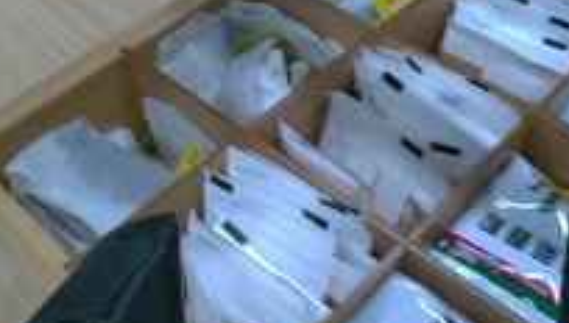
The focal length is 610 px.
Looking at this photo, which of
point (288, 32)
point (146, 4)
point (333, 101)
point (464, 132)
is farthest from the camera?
point (146, 4)

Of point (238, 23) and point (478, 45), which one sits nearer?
point (478, 45)

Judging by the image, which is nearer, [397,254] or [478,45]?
[397,254]

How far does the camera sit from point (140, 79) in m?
0.244

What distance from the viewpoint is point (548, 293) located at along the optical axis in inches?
6.45

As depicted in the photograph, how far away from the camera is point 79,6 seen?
39.8cm

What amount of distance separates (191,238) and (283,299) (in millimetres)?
37

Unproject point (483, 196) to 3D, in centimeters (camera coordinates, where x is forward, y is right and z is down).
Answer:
(18.7, 6.3, 1.1)

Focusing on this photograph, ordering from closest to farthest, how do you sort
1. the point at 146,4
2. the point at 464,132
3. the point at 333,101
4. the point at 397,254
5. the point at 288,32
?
the point at 397,254 < the point at 464,132 < the point at 333,101 < the point at 288,32 < the point at 146,4

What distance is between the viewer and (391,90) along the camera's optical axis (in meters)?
0.211

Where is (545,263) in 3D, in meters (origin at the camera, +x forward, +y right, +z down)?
(0.169, 0.075, 0.029)

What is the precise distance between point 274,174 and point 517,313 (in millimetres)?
83

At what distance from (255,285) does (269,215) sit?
22 mm

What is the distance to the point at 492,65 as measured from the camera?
8.79 inches

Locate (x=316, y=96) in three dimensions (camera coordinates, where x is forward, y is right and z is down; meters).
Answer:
(0.221, 0.012, -0.023)

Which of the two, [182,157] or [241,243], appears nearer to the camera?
[241,243]

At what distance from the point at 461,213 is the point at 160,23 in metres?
0.142

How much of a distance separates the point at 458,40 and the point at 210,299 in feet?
0.452

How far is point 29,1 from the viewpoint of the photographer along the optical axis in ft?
1.339

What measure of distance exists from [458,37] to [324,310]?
0.128m

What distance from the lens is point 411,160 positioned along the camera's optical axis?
0.637 feet

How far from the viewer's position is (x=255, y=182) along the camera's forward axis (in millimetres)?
190

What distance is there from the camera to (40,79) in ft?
1.169
